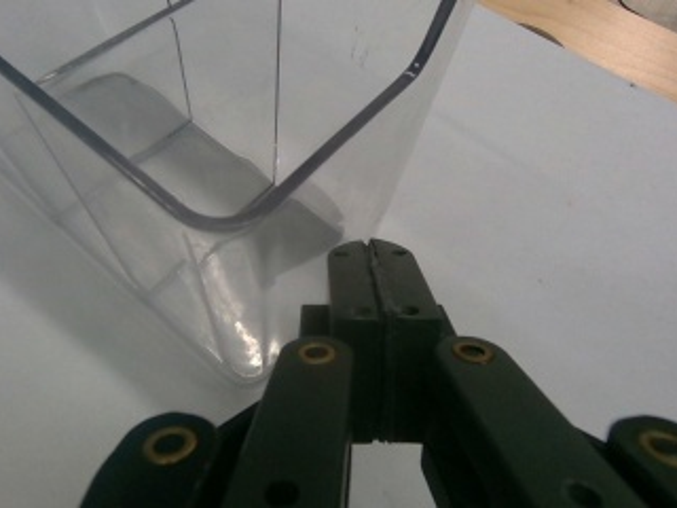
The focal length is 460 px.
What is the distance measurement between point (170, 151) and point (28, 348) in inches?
3.13

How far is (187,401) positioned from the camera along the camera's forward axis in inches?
4.84

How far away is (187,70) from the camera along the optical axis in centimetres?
18.3

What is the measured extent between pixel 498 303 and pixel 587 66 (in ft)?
0.47

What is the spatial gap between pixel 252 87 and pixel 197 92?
0.02 meters

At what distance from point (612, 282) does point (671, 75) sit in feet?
0.56

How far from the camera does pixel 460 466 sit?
0.07 metres

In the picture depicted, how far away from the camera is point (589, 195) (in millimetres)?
182

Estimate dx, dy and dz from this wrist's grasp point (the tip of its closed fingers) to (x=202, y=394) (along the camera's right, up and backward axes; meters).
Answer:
(-0.041, -0.031, -0.007)

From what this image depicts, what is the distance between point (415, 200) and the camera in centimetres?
16.9

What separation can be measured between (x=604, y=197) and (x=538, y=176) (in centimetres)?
2.7

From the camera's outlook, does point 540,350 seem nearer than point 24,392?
No

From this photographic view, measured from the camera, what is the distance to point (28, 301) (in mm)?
132

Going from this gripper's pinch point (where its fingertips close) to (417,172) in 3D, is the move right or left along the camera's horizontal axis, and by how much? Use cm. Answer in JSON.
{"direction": "right", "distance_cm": 2.5}

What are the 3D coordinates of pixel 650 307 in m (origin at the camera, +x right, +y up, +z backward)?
(0.108, -0.019, -0.161)

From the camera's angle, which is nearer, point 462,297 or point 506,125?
point 462,297

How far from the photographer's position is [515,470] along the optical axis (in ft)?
0.16

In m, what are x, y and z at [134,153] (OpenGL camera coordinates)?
(-0.074, 0.037, -0.164)

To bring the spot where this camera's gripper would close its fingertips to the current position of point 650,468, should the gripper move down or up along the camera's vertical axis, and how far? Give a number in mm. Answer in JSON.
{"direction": "down", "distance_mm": 18}

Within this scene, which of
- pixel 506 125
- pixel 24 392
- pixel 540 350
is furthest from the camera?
pixel 506 125

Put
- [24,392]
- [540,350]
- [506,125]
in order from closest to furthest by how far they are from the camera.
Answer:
[24,392], [540,350], [506,125]

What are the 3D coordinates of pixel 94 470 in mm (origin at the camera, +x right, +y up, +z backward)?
(-62, -55, -115)

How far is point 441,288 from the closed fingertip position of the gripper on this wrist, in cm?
5.0

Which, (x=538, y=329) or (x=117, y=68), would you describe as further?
(x=117, y=68)

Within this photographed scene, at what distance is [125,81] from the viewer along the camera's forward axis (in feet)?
0.58

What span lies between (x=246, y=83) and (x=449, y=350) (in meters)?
0.15

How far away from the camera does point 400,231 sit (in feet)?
0.53
